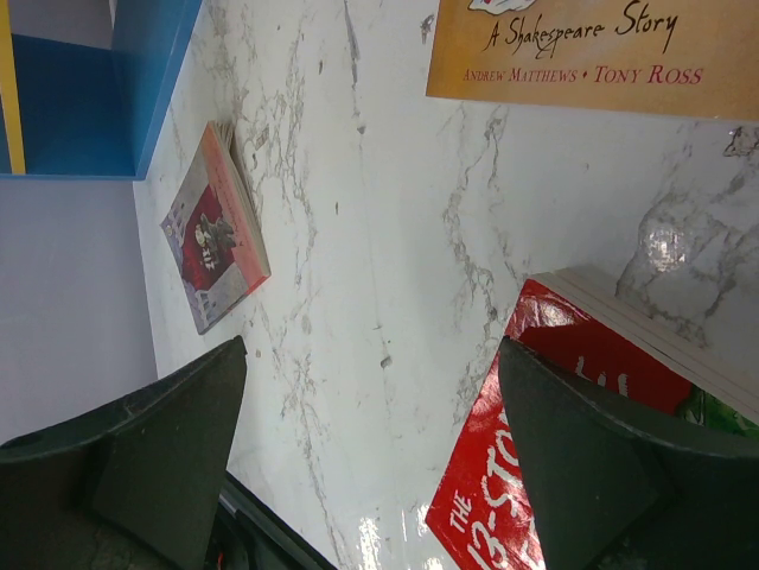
If we want the orange-edged book at pixel [211, 228] and the red book at pixel [618, 349] less likely to touch, which way should the red book at pixel [618, 349] be nudged sideways in the picture, left or right?

right

Counting pixel rows from the top of the image, which of the red book at pixel [618, 349] or the orange-edged book at pixel [211, 228] has the higher row index?

the red book

Someone behind the camera has a finger on the red book at pixel [618, 349]. Should I tell them to slide it left or right to reach the orange-edged book at pixel [211, 228]?

left

When painting this scene from back to front, would the orange-edged book at pixel [211, 228] be painted after the red book at pixel [618, 349]?

no

Does the orange-edged book at pixel [211, 228] miss out on being the more distant of it and the red book at pixel [618, 349] from the lens?

no

